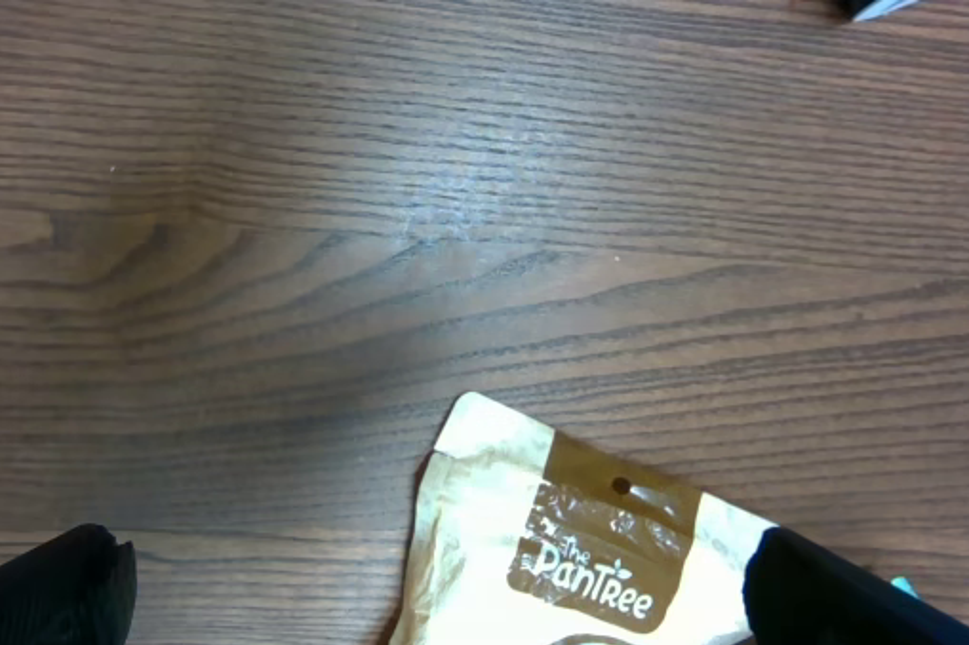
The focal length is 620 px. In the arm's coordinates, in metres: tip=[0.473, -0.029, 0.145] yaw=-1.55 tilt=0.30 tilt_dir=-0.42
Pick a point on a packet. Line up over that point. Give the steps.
Packet: pixel (577, 562)
Where the gripper would land: (364, 359)
Error right in the image ≈ 0.082 m
Error up in the image ≈ -0.078 m
Image right, in the arm's axes = (cos(yaw), sin(yaw)) = (cos(-1.55), sin(-1.55)) = (0.021, -1.000)
Image up, in the arm's axes = (-sin(yaw), cos(yaw)) = (1.000, 0.021)
Move = error right * image right + error up * image up = 0.082 * (0.021, -1.000) + (-0.078) * (1.000, 0.021) = (-0.076, -0.084) m
Goal = tip + move = (0.473, -0.029) + (-0.076, -0.084) = (0.397, -0.113) m
Length of the move = sqrt((-0.076)^2 + (-0.084)^2) = 0.113 m
Lined up to begin with (within 0.02 m)? 0.113 >= 0.02, so no
